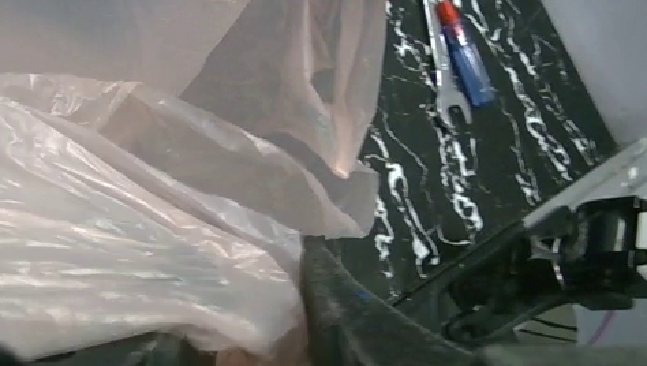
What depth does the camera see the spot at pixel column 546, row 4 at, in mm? 772 mm
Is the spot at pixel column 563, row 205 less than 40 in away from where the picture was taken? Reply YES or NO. YES
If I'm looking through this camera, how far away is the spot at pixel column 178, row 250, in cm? 11.9 cm
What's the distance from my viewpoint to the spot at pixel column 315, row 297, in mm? 105 mm
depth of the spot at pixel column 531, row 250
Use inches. 23.2 in
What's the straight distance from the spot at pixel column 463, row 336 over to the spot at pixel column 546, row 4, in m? 0.446 m
